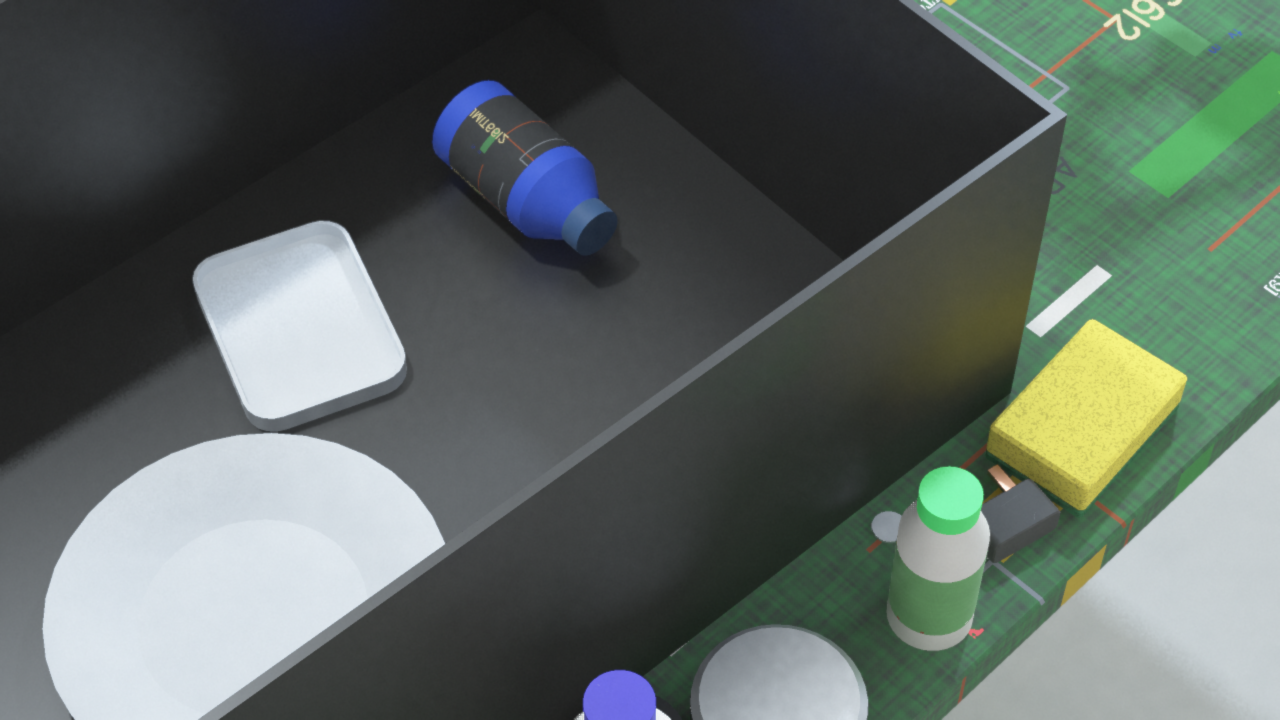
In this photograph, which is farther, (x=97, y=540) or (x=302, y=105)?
(x=302, y=105)

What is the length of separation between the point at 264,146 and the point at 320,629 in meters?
0.315

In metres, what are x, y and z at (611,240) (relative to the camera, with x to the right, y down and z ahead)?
(-0.016, -0.068, 1.310)

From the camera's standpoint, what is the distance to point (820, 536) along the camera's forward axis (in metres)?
1.188

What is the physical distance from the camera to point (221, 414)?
1.239 meters

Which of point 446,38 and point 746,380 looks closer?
point 746,380

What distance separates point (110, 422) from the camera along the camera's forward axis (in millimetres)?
1237

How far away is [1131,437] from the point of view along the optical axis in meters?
1.194

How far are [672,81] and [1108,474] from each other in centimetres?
35.0

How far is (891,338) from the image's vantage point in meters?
1.093

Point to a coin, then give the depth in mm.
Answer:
(886, 526), 1193 mm

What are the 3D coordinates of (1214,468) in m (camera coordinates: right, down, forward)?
(0.520, 0.098, 2.077)

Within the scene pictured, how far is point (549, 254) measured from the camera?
1304 millimetres

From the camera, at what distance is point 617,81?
138.5 centimetres

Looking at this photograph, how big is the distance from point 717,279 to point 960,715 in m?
0.758

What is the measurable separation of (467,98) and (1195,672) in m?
0.957

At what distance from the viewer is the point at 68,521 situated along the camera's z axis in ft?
3.933

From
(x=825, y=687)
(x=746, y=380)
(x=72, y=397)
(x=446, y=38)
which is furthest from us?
(x=446, y=38)

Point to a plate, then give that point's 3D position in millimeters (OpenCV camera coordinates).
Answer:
(221, 571), at (-214, 108, 1175)
